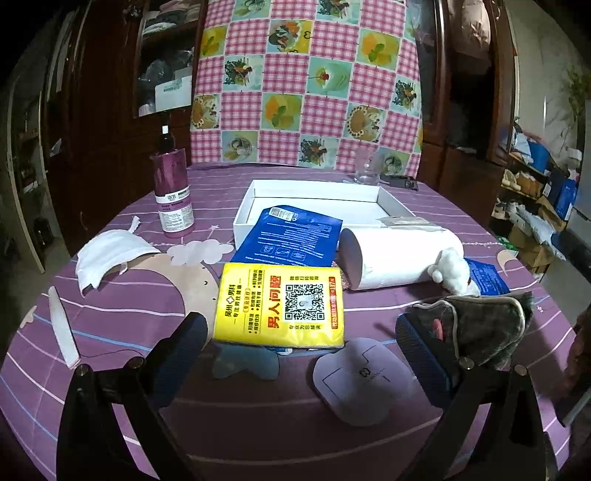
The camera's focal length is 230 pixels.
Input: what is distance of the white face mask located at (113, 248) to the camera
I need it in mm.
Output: Approx. 246 millimetres
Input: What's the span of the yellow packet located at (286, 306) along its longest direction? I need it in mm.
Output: Approx. 99 millimetres
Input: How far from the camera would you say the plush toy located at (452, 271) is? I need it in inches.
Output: Approx. 7 inches
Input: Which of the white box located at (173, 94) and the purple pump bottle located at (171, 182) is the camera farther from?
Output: The white box
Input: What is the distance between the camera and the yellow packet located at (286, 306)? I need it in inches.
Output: Approx. 7 inches
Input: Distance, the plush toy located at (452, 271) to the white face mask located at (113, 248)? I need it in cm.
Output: Approx. 42 centimetres
